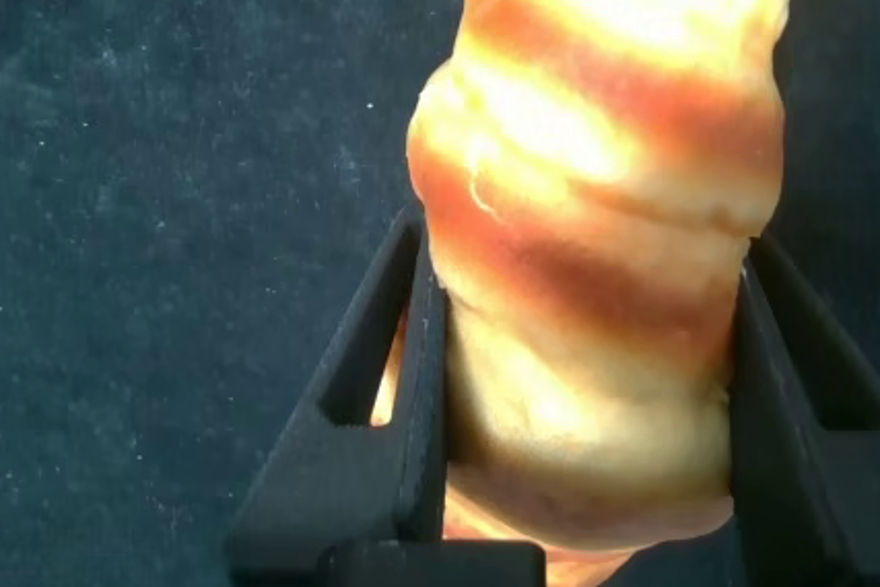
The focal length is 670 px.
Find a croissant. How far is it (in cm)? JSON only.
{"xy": [596, 128], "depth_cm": 9.1}
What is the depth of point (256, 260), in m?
0.13
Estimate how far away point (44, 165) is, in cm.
12.3
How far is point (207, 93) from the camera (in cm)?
11.7
